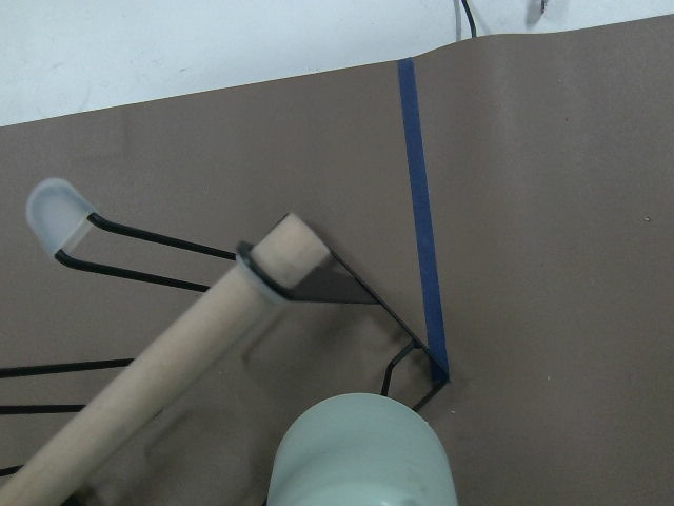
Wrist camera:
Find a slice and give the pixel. The camera can't see the slice from here.
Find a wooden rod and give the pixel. x=159, y=369
